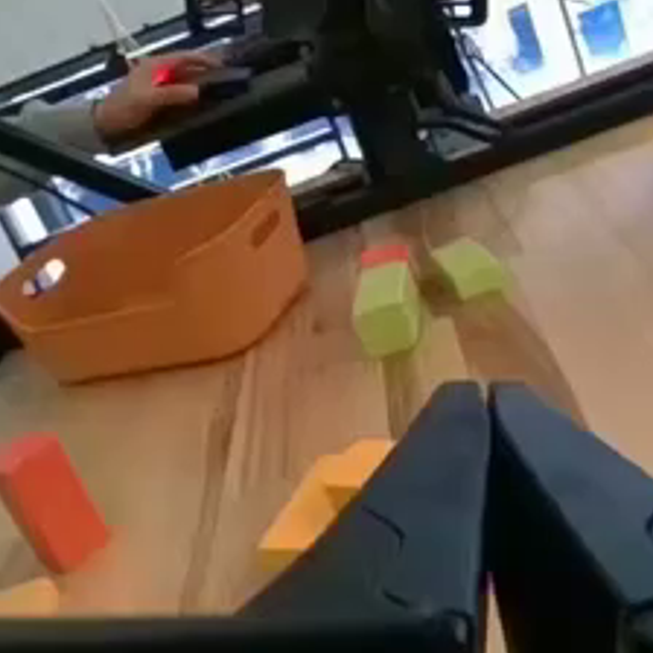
**Which of these two is further from the camera: the red block seen at x=30, y=470, the orange bin seen at x=155, y=304?**
orange bin

**Okay, and how long is the red block seen at x=30, y=470 in cm? Leave out the unit.**
6.6

**I want to know how far the red block seen at x=30, y=470 is from the orange bin seen at x=155, y=304. (in cm) Leave out the unit.**
17.3

